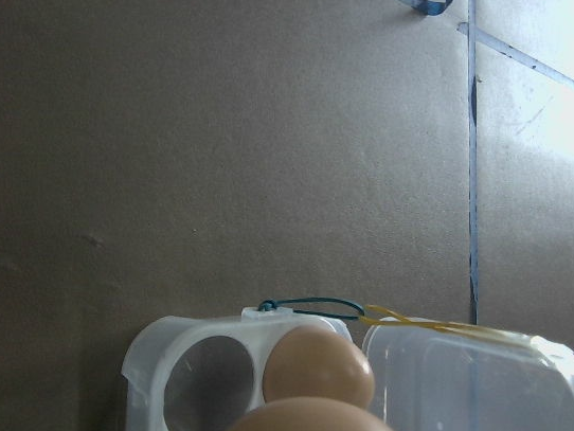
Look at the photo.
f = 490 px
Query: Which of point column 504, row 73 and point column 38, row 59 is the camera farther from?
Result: point column 504, row 73
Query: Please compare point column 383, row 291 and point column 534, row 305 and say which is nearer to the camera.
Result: point column 383, row 291
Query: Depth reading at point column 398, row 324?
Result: ~20.6 cm
